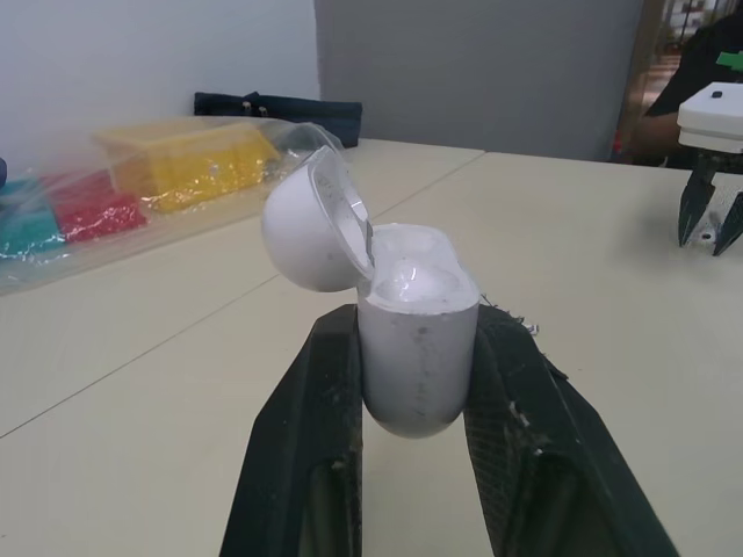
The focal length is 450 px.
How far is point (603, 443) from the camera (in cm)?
6.1
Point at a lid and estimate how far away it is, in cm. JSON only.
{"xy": [316, 215], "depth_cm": 7.2}
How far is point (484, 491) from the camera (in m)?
0.074
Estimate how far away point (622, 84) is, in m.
0.828
